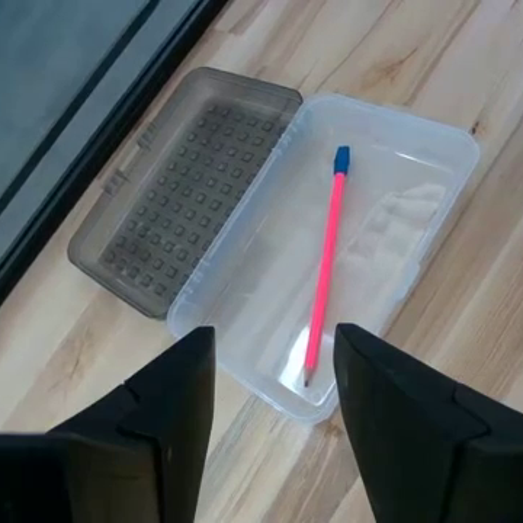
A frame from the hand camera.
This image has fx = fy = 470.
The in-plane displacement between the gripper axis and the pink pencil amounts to 2.8 in right and 0.4 in up.
